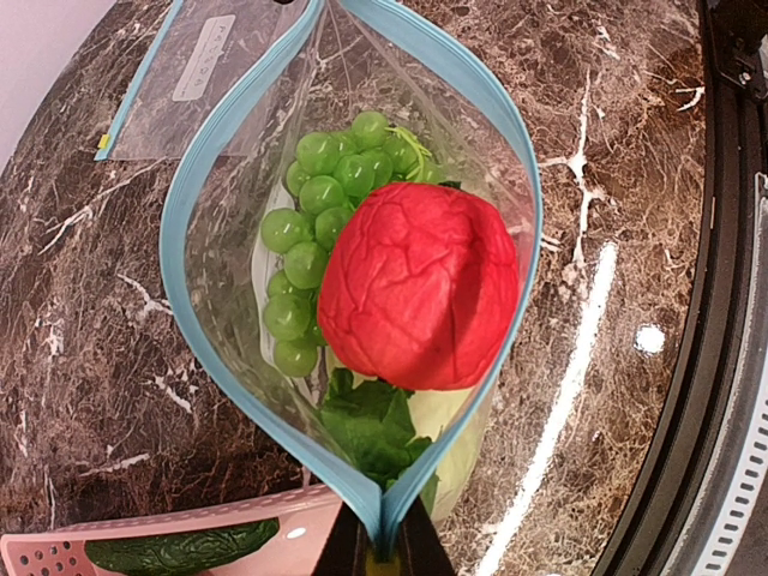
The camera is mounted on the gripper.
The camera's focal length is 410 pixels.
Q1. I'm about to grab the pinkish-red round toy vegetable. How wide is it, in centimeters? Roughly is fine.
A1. 6 cm

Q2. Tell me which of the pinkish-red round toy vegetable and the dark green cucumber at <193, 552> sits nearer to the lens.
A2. the pinkish-red round toy vegetable

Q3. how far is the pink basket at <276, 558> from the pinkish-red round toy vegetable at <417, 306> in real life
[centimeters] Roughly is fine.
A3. 23 cm

